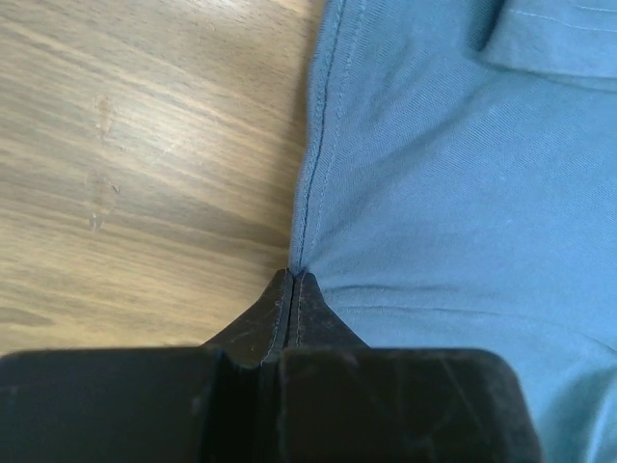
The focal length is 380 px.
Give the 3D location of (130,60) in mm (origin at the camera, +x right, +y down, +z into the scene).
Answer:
(-59, -58, 123)

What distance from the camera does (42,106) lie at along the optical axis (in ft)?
0.41

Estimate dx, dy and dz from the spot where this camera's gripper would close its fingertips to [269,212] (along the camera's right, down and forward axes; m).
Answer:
(-0.011, -0.026, 0.004)

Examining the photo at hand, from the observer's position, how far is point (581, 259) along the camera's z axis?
0.18 metres

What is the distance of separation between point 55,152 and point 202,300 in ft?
0.27

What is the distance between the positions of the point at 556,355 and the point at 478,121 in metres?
0.14

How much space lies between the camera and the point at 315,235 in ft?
0.50

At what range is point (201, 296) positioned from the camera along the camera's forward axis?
16.9cm

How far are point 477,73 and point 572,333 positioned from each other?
0.15m

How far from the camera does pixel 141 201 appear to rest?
14.6 cm

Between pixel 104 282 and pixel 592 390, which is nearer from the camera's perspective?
pixel 104 282

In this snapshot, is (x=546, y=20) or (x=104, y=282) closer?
(x=546, y=20)

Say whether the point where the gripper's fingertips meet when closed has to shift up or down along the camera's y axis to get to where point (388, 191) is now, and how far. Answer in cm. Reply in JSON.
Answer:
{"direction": "up", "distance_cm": 3.4}

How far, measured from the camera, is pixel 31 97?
0.410 ft

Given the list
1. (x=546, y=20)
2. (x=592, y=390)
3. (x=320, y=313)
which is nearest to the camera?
(x=320, y=313)

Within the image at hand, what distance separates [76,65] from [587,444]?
32.3cm

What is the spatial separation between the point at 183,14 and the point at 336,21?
0.05m

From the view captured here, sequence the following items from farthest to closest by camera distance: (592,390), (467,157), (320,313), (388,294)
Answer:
(592,390), (388,294), (467,157), (320,313)

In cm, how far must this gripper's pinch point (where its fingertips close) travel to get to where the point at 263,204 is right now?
3.2

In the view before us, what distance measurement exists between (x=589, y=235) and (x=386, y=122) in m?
0.11

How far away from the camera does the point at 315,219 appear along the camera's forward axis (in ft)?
0.49

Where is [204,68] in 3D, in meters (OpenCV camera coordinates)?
(-0.036, -0.057, 0.126)

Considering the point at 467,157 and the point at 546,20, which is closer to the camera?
the point at 546,20

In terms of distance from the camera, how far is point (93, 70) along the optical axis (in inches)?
4.85

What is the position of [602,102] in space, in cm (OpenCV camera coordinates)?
(11.1, -5.1, 14.2)

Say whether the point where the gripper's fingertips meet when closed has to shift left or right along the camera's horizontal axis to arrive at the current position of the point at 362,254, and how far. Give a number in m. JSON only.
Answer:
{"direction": "right", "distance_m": 0.027}

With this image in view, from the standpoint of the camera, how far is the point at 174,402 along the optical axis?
0.102 feet
